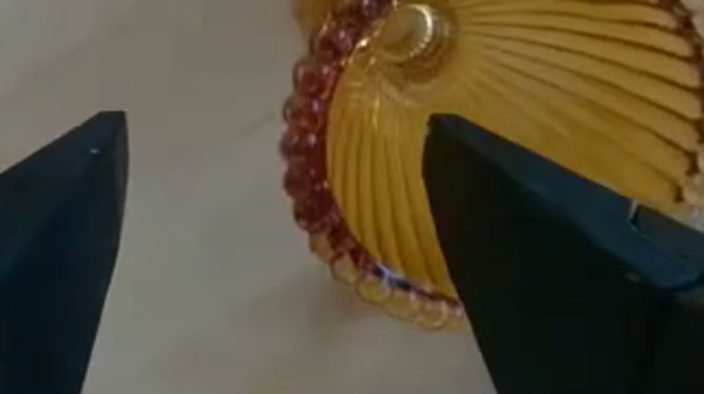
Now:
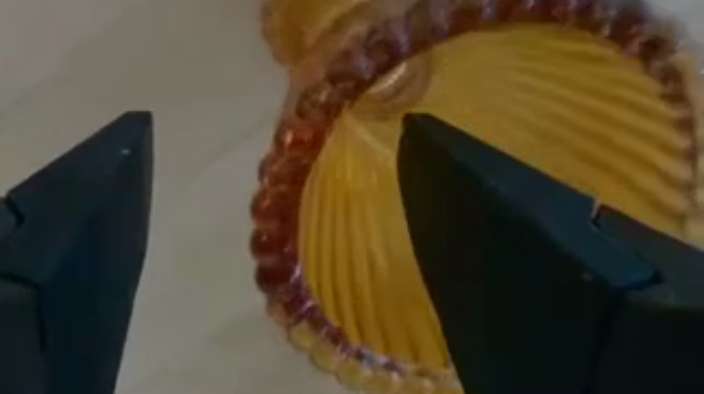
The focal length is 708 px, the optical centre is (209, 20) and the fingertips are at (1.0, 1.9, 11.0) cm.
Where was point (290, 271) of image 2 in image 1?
[327, 207]
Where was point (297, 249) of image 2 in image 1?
[331, 187]
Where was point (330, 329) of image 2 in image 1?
[373, 263]
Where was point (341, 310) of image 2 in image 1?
[383, 245]
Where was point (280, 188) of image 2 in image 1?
[302, 125]
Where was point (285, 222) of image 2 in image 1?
[314, 159]
